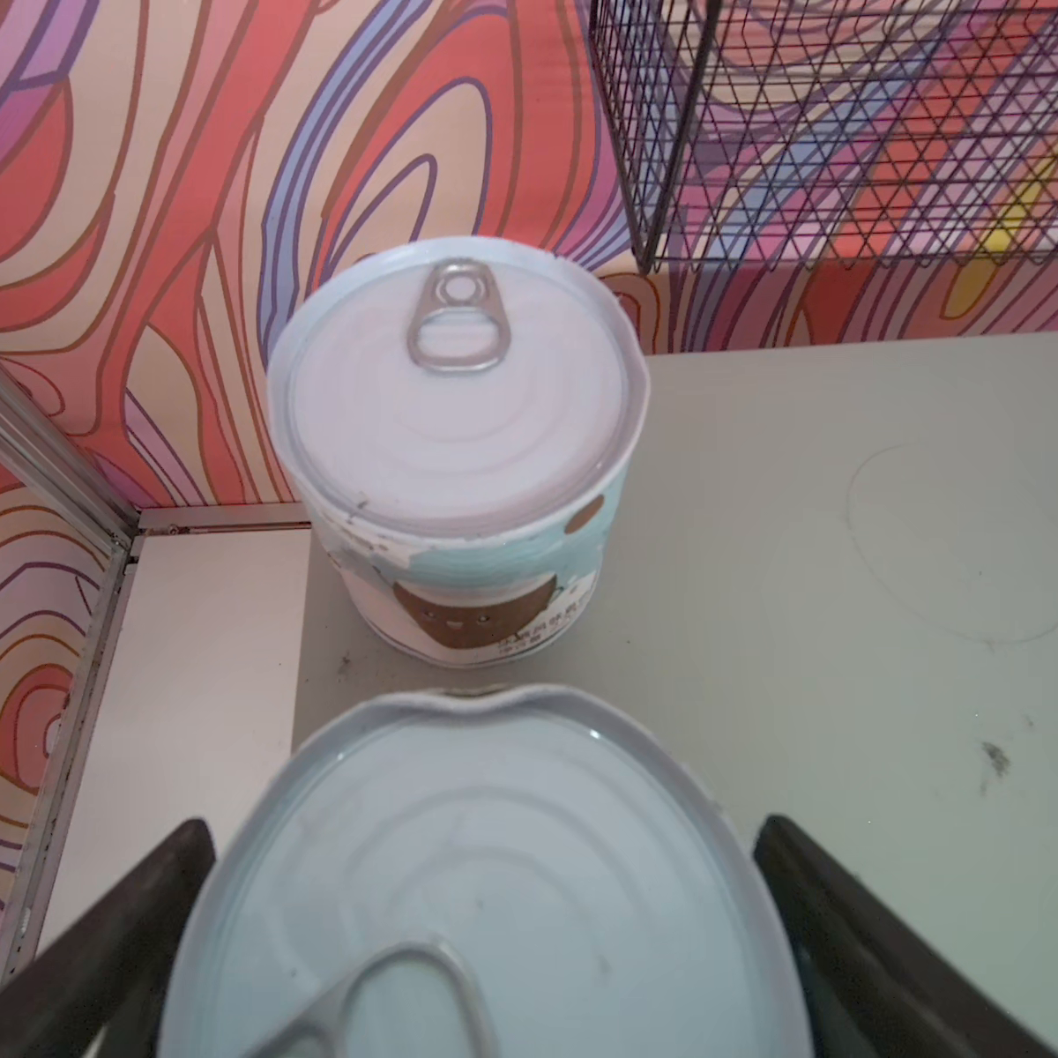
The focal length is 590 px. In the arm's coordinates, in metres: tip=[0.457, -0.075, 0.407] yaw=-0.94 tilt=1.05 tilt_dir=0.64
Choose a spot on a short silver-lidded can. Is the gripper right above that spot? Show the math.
Short silver-lidded can: at (474, 906)
Spot straight below the gripper: (478, 861)
Error right in the picture ≈ 0.000 m
Error up in the picture ≈ -0.006 m
Picture right, in the arm's axes = (cos(yaw), sin(yaw)) = (cos(-0.94), sin(-0.94)) = (0.590, -0.808)
Picture up, in the arm's axes = (-sin(yaw), cos(yaw)) = (0.808, 0.590)
Move = error right × picture right + error up × picture up = 0.000 × (0.590, -0.808) + (-0.006) × (0.808, 0.590) = (-0.005, -0.004) m
Target = tip + move = (0.457, -0.075) + (-0.005, -0.004) = (0.452, -0.079) m
Length of the move = √((-0.005)² + (-0.004)²) = 0.006 m
Lined up (within 0.02 m)? 0.006 < 0.02, so yes
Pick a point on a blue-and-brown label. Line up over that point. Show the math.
Blue-and-brown label: at (479, 611)
Spot straight below the gripper: (478, 861)
Error right in the picture ≈ 0.000 m
Error up in the picture ≈ 0.044 m
Picture right, in the arm's axes = (cos(yaw), sin(yaw)) = (cos(-0.94), sin(-0.94)) = (0.590, -0.808)
Picture up, in the arm's axes = (-sin(yaw), cos(yaw)) = (0.808, 0.590)
Move = error right × picture right + error up × picture up = 0.000 × (0.590, -0.808) + 0.044 × (0.808, 0.590) = (0.036, 0.026) m
Target = tip + move = (0.457, -0.075) + (0.036, 0.026) = (0.493, -0.049) m
Length of the move = √(0.036² + 0.026²) = 0.044 m
Lined up to begin with (within 0.02 m)? 0.044 ≥ 0.02, so no
